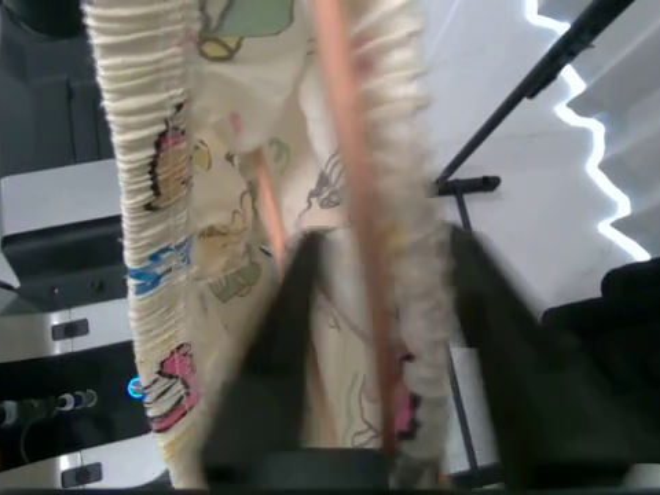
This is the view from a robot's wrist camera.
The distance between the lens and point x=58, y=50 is 38.2 cm.
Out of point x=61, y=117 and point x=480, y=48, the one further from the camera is point x=480, y=48.
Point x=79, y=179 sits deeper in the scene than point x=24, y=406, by 5.0 cm.
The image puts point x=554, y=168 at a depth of 127.0 cm.
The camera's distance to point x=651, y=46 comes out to 112.6 cm.
